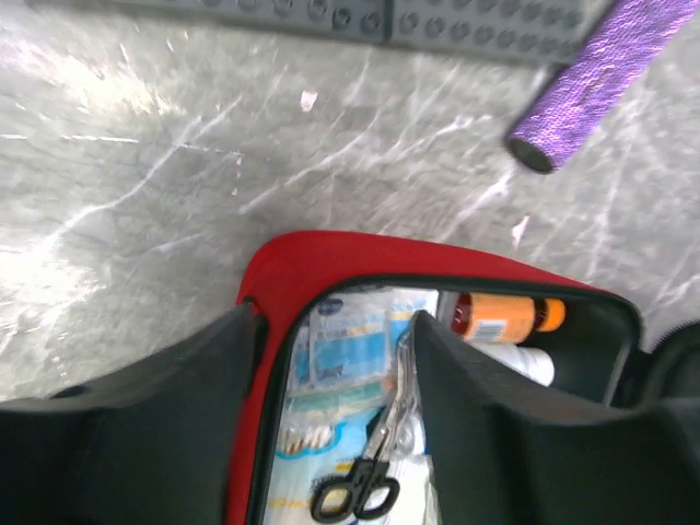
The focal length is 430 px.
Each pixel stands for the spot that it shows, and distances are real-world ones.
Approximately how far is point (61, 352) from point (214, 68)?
15.8cm

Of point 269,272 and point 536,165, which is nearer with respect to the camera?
point 269,272

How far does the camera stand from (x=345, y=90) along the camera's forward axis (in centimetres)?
23.0

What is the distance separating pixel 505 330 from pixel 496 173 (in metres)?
0.10

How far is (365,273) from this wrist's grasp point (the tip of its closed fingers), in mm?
25

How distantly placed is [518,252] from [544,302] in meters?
0.05

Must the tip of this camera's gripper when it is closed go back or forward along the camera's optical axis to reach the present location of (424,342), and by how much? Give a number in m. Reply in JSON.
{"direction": "back", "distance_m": 0.033}

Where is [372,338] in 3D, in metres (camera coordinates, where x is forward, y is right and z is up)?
(0.231, 0.013, -0.039)

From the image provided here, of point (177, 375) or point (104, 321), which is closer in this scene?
point (177, 375)

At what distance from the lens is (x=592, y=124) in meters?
0.26

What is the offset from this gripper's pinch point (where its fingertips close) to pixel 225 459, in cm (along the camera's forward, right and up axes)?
(-3.5, -2.7, -3.5)

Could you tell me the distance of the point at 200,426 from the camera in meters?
0.09

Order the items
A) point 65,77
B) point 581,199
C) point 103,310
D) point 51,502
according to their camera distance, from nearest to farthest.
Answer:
point 51,502 → point 65,77 → point 103,310 → point 581,199

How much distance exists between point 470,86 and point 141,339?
0.24 m

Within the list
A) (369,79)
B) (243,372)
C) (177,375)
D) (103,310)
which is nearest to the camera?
(177,375)

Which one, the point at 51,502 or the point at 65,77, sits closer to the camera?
the point at 51,502

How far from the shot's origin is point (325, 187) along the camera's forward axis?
240 millimetres

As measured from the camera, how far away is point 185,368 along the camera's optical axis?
0.295ft

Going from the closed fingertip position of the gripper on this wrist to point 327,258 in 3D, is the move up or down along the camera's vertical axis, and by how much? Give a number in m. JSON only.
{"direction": "up", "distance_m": 0.021}

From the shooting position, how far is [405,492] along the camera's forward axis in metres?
0.30

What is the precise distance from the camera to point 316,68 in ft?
0.73

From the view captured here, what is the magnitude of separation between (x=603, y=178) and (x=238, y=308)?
1.014 feet

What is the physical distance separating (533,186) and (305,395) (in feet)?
0.69

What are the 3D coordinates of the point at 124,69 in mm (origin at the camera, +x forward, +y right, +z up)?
(189, -100, 87)

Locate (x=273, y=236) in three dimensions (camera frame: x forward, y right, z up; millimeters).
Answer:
(236, -41, 16)

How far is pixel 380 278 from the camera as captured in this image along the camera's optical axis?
16.7cm

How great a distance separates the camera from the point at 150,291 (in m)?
0.22
